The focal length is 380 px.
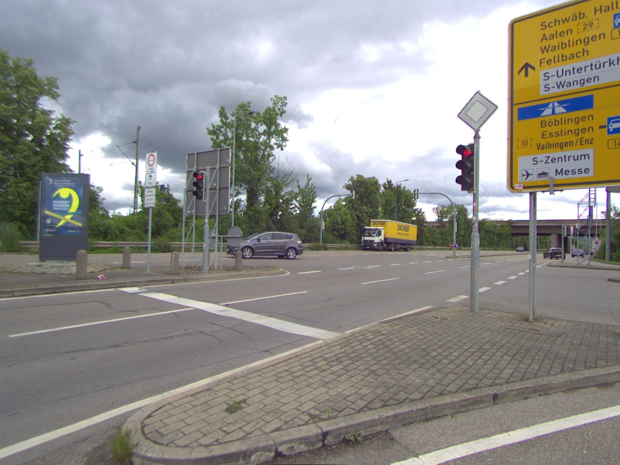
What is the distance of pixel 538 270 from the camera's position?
66.8 feet

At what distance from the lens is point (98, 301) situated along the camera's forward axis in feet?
24.6

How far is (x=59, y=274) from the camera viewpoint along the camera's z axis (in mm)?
10057

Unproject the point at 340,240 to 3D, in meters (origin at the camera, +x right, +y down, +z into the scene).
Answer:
(3.95, 1.04, 48.83)

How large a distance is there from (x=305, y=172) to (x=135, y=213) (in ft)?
71.4

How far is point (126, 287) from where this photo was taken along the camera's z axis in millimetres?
9306

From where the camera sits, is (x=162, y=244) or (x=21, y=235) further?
(x=162, y=244)

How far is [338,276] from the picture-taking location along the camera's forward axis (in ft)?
45.7

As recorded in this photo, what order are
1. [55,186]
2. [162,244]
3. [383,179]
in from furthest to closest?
[383,179] → [162,244] → [55,186]

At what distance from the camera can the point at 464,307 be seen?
788 centimetres

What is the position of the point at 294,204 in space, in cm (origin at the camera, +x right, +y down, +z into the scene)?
(-177, -310, 4471)

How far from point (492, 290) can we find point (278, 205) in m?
29.3

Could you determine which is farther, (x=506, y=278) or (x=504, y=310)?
(x=506, y=278)

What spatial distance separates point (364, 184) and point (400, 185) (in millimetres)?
14928

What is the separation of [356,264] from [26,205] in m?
18.1

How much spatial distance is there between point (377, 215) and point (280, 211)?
21.6 meters

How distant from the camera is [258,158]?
35787 mm

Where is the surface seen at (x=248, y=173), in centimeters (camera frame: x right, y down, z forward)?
(-549, -504, 3415)

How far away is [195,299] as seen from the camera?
7972mm

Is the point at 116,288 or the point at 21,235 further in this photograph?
the point at 21,235

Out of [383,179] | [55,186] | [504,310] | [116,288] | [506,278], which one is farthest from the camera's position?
[383,179]

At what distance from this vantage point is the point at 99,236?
23.6 metres

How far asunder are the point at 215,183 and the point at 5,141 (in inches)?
541
